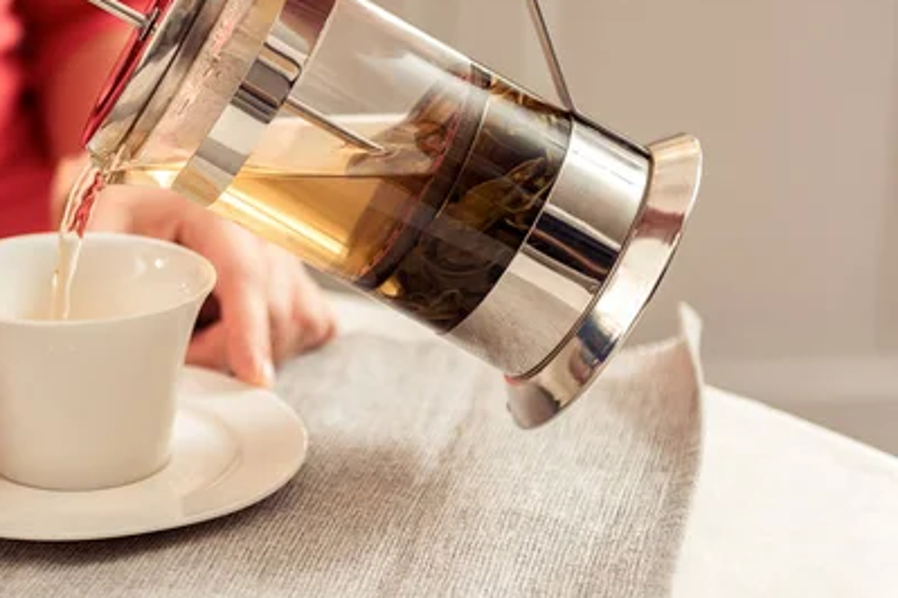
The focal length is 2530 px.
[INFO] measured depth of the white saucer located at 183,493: 33.3 in
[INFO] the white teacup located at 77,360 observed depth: 33.1 in
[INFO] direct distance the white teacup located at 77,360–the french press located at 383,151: 4.9 in
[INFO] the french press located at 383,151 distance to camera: 33.5 in
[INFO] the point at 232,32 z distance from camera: 32.3 in
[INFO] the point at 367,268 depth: 34.2 in
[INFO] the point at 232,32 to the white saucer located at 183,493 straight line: 6.1 in
